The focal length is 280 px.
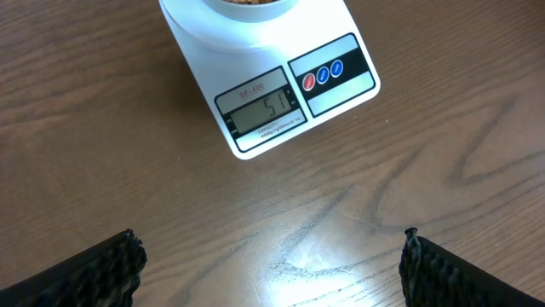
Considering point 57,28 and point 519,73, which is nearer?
point 57,28

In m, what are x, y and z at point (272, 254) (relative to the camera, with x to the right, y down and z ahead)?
(-0.002, 0.094, 0.259)

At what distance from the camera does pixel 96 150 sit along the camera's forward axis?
0.837 feet

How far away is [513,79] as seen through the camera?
281mm

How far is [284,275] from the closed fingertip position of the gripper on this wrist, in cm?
18.1

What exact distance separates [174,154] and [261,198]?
0.301 ft

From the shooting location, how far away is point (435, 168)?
271mm

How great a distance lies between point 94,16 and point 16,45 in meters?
0.076

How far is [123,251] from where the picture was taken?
0.088 m

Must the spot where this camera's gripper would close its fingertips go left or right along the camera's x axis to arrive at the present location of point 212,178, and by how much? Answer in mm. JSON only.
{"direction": "left", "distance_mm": 57}

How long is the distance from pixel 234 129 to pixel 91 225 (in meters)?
0.159

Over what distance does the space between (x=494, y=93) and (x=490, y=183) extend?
0.302ft

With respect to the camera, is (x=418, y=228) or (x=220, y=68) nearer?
(x=220, y=68)

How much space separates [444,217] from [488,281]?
0.236 m

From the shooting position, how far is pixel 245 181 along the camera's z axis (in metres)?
0.261

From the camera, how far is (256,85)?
24.5 centimetres

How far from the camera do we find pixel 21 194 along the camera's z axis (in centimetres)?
24.9

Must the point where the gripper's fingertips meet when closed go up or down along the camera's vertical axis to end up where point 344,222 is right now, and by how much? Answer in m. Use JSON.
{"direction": "down", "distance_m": 0.031}

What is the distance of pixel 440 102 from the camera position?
0.275 m

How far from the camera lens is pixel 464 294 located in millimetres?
69

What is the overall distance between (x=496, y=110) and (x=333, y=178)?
183 mm

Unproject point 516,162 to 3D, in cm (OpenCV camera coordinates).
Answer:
(24.4, 0.8, 27.6)

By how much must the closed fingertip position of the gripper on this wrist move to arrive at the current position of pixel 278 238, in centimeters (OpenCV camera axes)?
(0.4, 4.5, 16.4)

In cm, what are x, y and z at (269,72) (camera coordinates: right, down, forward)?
(-0.5, -7.3, 24.7)
